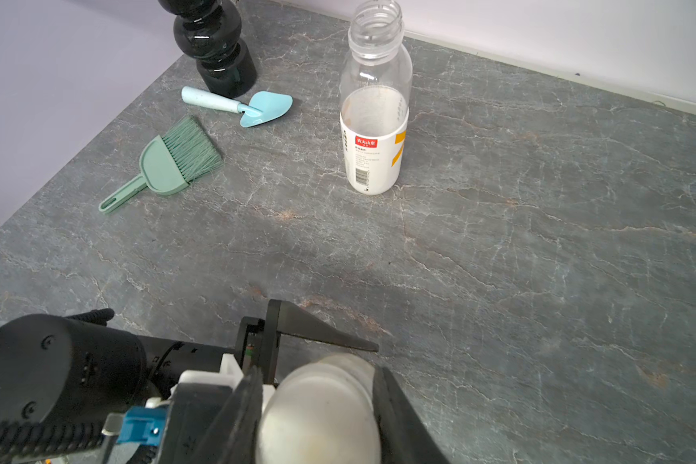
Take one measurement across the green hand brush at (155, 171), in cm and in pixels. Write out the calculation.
Real span ≈ 19.5 cm
Edges: (99, 209), (208, 137)
Apparent span = √((208 − 99)² + (209 − 137)²) = 131 px
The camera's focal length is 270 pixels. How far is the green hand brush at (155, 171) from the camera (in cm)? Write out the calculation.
Depth = focal length × real span / apparent span = 270 × 19.5 / 131 = 40.2 cm
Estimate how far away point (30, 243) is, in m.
0.416
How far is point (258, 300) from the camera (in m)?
0.317
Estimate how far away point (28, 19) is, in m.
0.395
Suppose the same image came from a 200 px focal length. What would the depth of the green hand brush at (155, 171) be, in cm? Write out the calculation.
Depth = focal length × real span / apparent span = 200 × 19.5 / 131 = 29.8 cm
